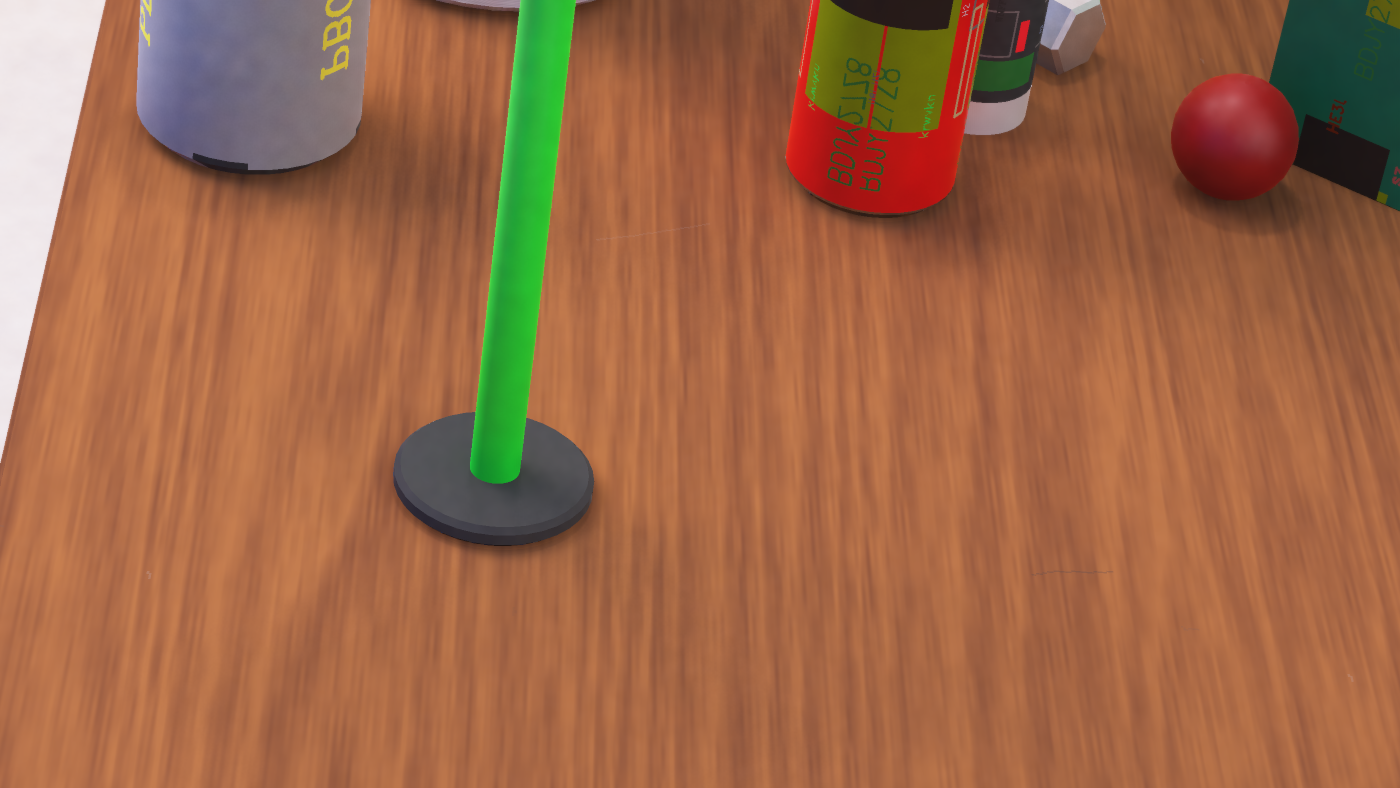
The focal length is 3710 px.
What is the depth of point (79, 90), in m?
2.981
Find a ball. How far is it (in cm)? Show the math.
Pixel: (1234, 137)
Edge pixels: (1199, 189), (1270, 84)
Size in pixels = √((1270 − 1199)² + (189 − 84)²) = 127 px
True size ≈ 4.9 cm
Distance from the camera = focal length × true size / size in pixels = 3710 × 4.9 / 127 = 143.1 cm
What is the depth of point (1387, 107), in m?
1.448
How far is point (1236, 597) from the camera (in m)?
1.253
